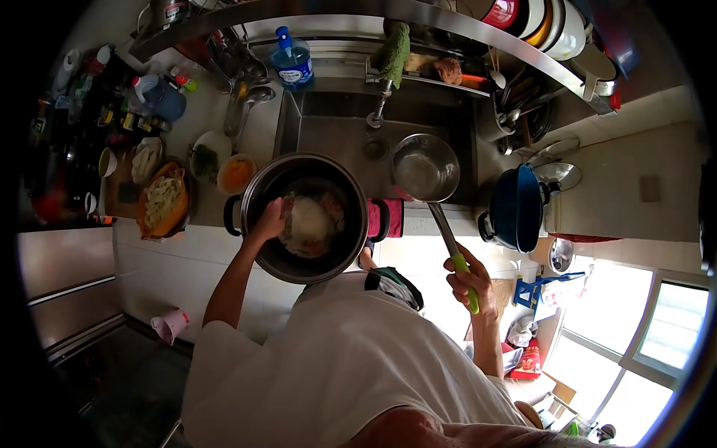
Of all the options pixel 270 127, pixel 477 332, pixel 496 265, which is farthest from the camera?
pixel 496 265

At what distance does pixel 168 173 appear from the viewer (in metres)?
0.539

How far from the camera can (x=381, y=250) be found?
1490 millimetres

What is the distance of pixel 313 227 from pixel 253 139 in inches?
13.35

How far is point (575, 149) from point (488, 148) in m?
0.360

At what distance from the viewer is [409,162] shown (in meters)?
0.534

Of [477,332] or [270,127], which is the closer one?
[477,332]

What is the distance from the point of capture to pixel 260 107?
61.4cm

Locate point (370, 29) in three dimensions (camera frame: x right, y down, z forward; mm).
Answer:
(9, -543, 497)

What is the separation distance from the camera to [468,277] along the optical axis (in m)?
0.355

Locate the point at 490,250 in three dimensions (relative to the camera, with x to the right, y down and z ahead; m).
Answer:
(0.966, 0.264, 1.608)

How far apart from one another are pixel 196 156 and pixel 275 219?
0.425m

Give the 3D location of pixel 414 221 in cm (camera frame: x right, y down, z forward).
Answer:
(14.4, 1.2, 70.0)

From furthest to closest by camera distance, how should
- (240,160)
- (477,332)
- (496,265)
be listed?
(496,265)
(240,160)
(477,332)

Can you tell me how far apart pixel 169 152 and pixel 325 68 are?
2.155 feet

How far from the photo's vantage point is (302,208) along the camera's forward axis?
23.33 inches

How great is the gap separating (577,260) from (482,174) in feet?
4.939

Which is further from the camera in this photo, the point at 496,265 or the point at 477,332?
the point at 496,265

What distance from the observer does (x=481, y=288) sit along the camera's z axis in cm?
34.0

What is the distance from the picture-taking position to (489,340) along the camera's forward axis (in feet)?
1.149

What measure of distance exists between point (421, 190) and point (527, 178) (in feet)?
1.106

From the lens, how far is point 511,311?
1555 millimetres
